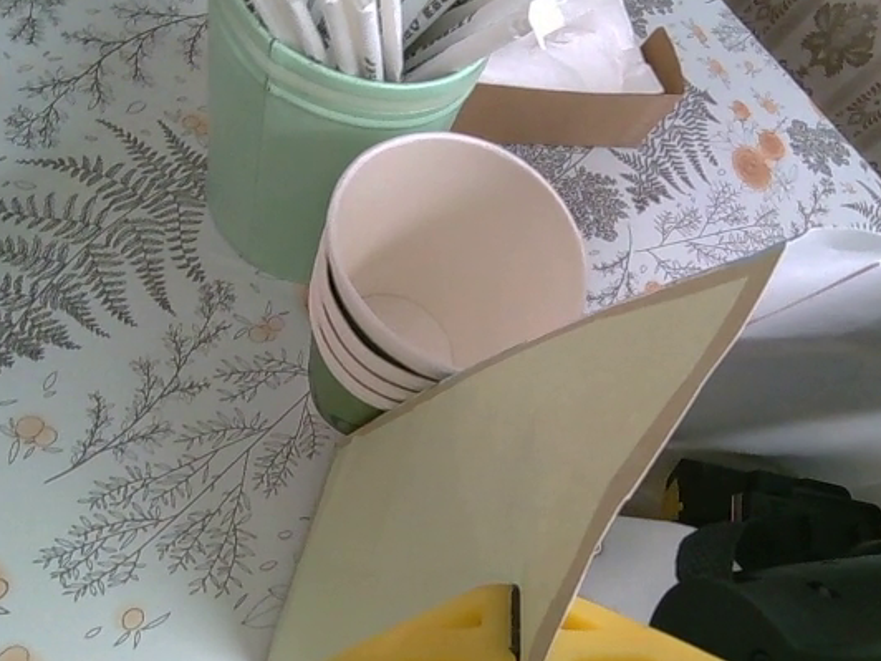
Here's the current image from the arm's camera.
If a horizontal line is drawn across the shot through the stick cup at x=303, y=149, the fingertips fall below it.
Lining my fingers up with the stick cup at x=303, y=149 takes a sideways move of 8.0 cm to the left.
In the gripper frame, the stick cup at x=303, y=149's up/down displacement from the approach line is 4.5 cm up.
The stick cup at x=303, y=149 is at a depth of 24.5 cm.
